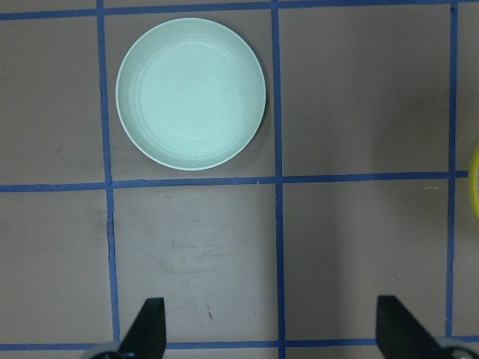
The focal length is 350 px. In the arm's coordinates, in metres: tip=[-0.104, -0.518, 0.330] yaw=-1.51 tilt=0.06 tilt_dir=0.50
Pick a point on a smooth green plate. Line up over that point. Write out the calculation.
Smooth green plate: pixel (191, 89)
Where the gripper would land: (256, 208)
Offset right in the picture ≈ -0.088 m
Offset up in the picture ≈ 0.169 m
Picture right, in the arm's axes = (cos(yaw), sin(yaw)) = (cos(-1.51), sin(-1.51)) = (0.061, -0.998)
Picture up, in the arm's axes = (-sin(yaw), cos(yaw)) = (0.998, 0.061)
Move = offset right × picture right + offset up × picture up = -0.088 × (0.061, -0.998) + 0.169 × (0.998, 0.061) = (0.163, 0.098) m
New position = tip + move = (-0.104, -0.518) + (0.163, 0.098) = (0.059, -0.420) m
Distance to move = √(0.163² + 0.098²) = 0.190 m
Lined up to begin with (within 0.02 m)? 0.190 ≥ 0.02, so no
